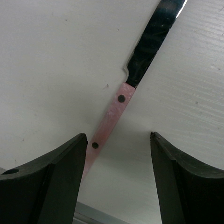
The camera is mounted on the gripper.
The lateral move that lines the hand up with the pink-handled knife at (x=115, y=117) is 3 millimetres left.
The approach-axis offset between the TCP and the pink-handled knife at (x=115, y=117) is 16 millimetres.
